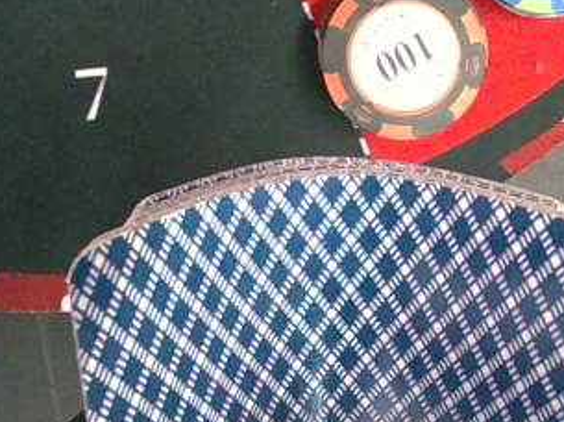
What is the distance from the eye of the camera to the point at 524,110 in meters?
0.186

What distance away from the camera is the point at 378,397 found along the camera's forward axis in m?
0.081

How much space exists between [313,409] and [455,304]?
2.0 cm

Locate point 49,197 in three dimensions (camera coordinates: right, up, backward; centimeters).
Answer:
(-6.0, 0.4, -19.5)

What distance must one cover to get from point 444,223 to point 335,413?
0.025m

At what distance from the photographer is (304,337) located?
0.260ft

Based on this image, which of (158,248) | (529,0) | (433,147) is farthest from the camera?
(433,147)

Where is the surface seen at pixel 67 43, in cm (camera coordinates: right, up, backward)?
(-5.5, 4.3, -18.8)

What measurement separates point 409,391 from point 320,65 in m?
0.120

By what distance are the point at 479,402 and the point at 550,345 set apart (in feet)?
0.033

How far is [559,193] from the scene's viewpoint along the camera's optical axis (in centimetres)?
19.1

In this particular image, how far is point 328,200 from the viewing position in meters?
0.075

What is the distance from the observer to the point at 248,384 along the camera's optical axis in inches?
3.16

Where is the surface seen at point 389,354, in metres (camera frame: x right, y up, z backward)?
(0.012, -0.016, -0.080)

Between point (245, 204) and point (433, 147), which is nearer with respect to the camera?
point (245, 204)

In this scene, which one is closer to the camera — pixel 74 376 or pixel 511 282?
pixel 511 282

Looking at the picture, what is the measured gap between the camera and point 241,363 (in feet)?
0.260

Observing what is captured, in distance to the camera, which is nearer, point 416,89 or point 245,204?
point 245,204

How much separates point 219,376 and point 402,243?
2.4cm

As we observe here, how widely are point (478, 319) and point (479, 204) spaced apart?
13 millimetres

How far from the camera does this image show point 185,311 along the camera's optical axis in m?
0.076

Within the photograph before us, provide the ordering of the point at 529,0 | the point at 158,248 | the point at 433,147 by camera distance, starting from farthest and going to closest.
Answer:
1. the point at 433,147
2. the point at 529,0
3. the point at 158,248

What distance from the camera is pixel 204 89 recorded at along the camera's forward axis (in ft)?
0.618
